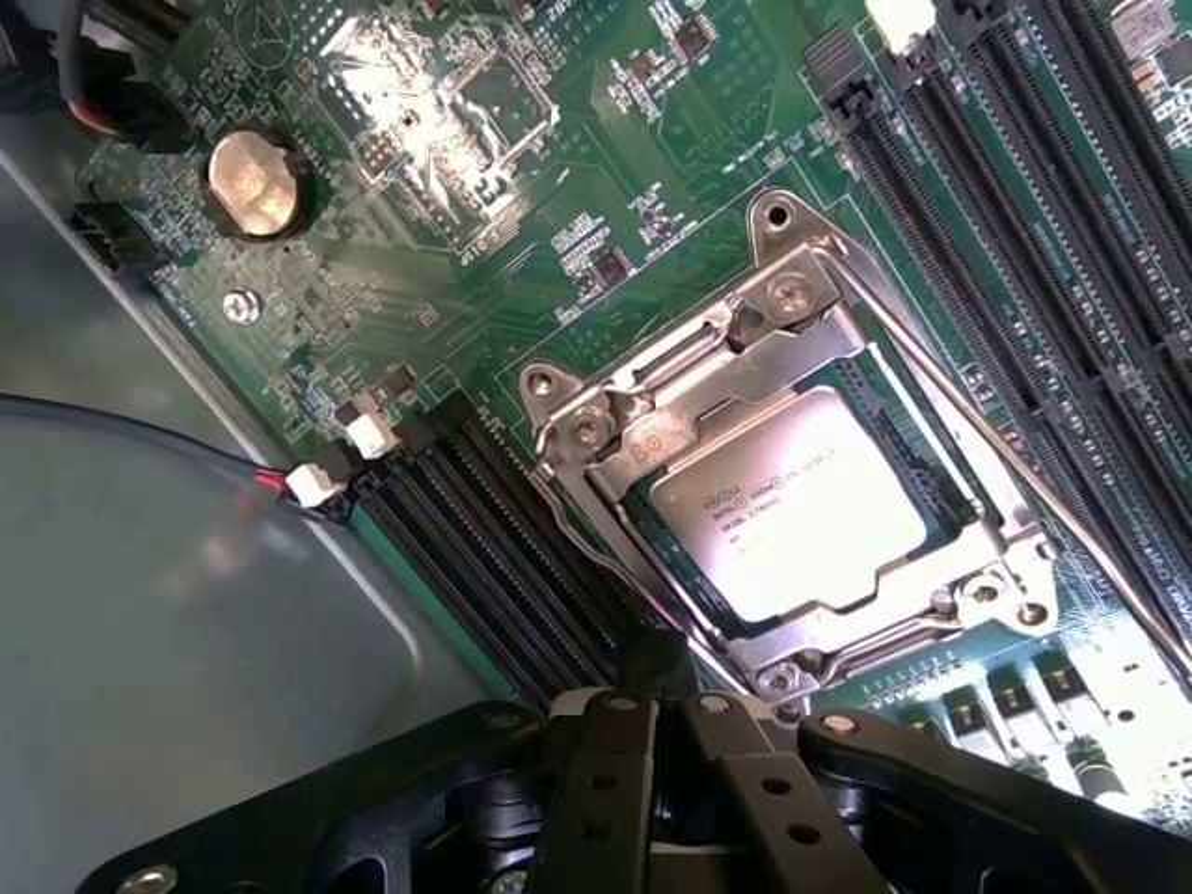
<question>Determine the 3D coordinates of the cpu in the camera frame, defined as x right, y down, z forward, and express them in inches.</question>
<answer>(1.7, 0.4, 5.6)</answer>
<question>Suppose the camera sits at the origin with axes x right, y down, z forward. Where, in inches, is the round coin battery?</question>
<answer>(-2.7, -2.2, 5.8)</answer>
